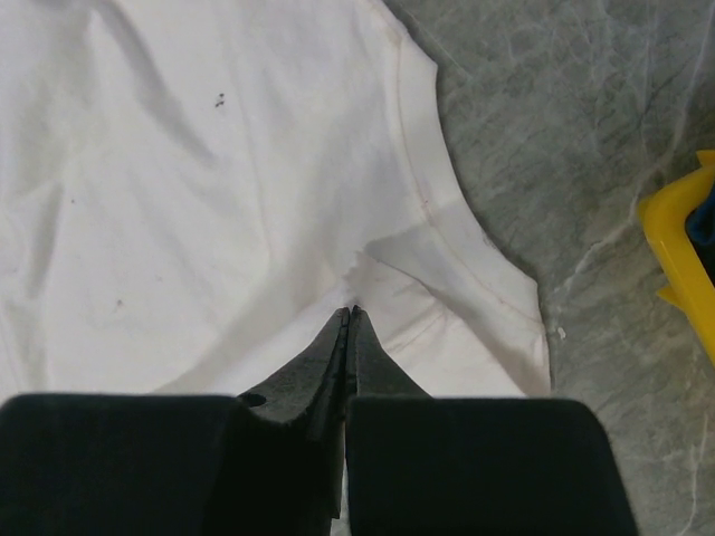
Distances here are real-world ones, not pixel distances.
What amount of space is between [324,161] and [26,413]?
243mm

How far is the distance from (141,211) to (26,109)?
10.1 cm

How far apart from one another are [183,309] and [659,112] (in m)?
0.313

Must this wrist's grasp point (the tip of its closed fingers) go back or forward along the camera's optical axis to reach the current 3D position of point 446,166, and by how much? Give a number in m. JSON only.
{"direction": "forward", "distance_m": 0.102}

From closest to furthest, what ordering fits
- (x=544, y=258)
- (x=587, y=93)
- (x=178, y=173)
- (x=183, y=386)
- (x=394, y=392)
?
(x=394, y=392), (x=587, y=93), (x=544, y=258), (x=178, y=173), (x=183, y=386)

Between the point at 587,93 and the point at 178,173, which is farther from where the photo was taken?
the point at 178,173

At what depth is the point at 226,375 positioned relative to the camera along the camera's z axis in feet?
1.026

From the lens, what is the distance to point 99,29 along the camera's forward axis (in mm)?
268

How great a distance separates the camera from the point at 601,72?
23.0cm

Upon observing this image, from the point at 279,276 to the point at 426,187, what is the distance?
0.110m

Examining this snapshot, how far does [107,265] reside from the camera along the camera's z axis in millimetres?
307

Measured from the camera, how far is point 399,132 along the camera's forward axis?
253 millimetres

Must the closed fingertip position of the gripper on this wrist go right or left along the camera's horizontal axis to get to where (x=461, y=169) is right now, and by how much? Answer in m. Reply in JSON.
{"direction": "right", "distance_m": 0.060}

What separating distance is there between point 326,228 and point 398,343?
8.7cm

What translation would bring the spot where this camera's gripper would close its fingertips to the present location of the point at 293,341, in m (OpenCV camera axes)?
(-0.044, 0.032, 0.147)

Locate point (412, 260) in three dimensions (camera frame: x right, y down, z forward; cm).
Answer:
(2.8, -0.3, 27.0)

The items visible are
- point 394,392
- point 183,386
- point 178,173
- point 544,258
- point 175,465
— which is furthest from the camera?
point 183,386

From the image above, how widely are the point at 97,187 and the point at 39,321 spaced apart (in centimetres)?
12.0

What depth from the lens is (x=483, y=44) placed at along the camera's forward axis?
236 millimetres

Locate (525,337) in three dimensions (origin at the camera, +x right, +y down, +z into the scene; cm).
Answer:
(9.8, 4.4, 27.0)

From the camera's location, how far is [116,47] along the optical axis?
0.269m

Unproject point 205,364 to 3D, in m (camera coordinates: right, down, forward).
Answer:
(-0.116, 0.071, 0.313)

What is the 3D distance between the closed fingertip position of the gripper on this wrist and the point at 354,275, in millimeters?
130

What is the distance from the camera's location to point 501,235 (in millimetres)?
259

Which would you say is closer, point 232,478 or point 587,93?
point 232,478

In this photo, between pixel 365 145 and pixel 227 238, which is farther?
pixel 227 238

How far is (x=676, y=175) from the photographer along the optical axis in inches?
9.28
